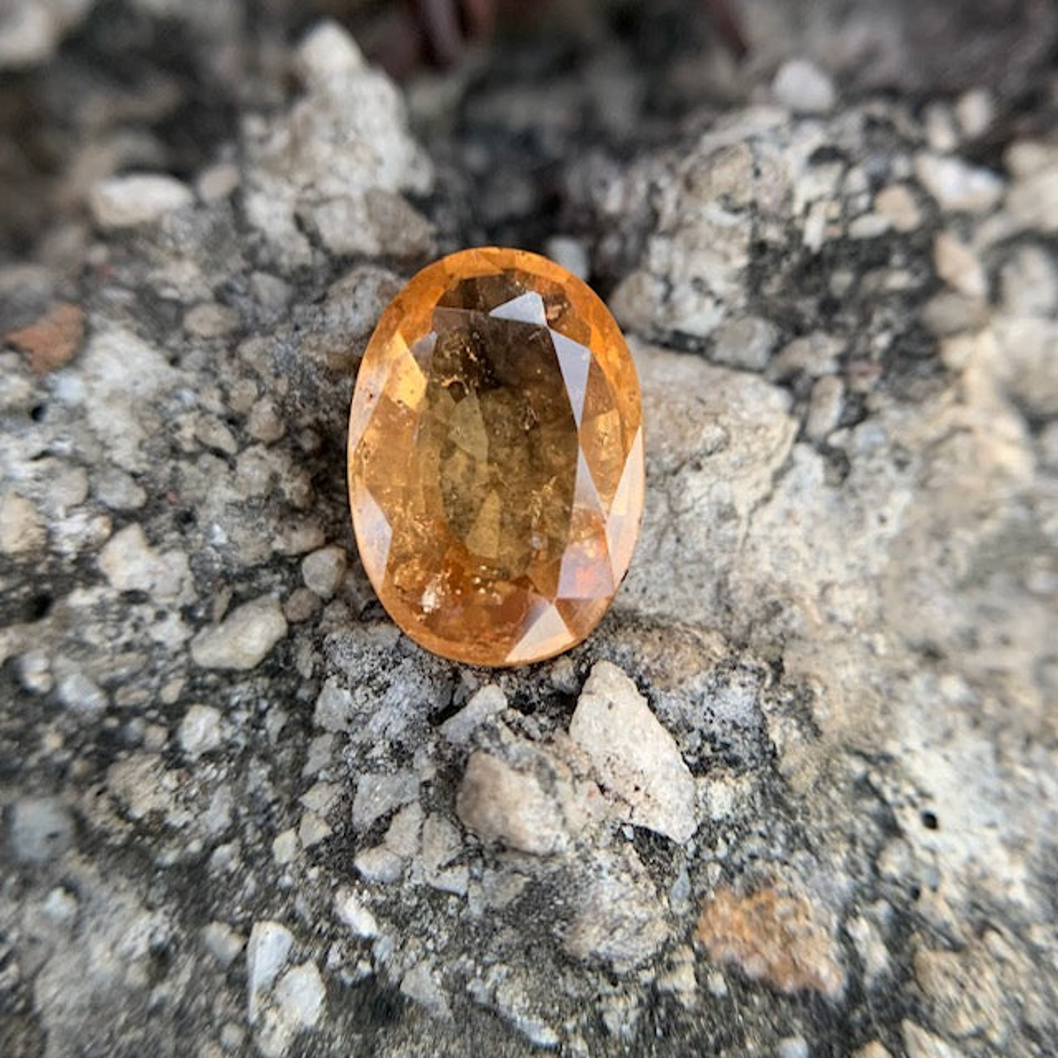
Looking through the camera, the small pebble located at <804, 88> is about 4.1 cm away.
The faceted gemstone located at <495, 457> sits 3.6 cm from the camera.
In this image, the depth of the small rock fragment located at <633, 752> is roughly 3.5 cm.
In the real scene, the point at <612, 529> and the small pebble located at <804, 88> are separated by 1.5 cm, point to point.
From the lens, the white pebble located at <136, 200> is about 3.9 cm away.
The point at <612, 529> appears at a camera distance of 3.6 cm.
